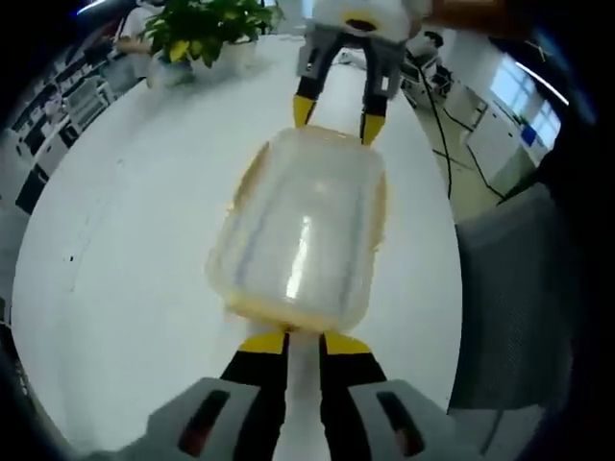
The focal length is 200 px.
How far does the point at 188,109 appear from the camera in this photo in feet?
1.083

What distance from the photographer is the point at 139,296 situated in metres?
0.165

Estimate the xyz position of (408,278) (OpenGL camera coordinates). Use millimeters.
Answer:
(117, -45, -204)

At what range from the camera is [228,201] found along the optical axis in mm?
227

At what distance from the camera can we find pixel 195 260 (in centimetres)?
19.2

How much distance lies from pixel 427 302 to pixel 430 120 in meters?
3.180

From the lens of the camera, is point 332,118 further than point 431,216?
Yes

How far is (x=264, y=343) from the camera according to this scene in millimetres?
95

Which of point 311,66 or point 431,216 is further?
point 431,216

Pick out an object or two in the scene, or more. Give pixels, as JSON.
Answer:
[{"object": "yellow latch", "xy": [288, 318]}, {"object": "clear plastic food container lid", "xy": [298, 235]}]

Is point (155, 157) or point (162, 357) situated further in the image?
point (155, 157)

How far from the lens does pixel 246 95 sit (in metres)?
0.354

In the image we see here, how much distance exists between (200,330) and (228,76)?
0.610 metres

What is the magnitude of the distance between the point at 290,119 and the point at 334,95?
0.165 metres

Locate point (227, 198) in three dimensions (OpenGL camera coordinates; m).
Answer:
(-0.093, 0.047, -0.228)

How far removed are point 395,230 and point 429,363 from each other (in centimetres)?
16.6

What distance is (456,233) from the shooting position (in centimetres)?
24.5

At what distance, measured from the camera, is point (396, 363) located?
0.162 meters
